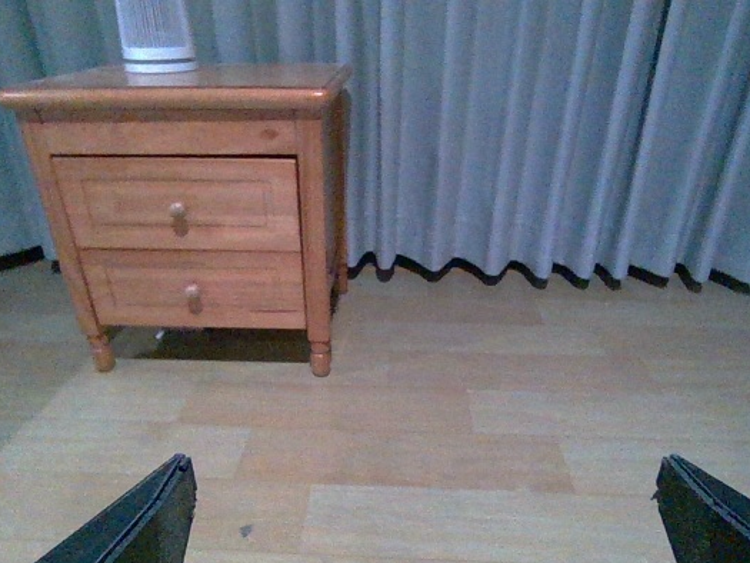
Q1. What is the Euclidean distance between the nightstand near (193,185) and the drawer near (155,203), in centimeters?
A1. 7.1cm.

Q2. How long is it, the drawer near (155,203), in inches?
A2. 14.7in.

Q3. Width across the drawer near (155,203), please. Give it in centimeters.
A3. 14.2cm.

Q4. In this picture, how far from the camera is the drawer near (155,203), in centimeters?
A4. 88.2cm.

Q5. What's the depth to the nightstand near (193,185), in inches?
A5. 34.1in.

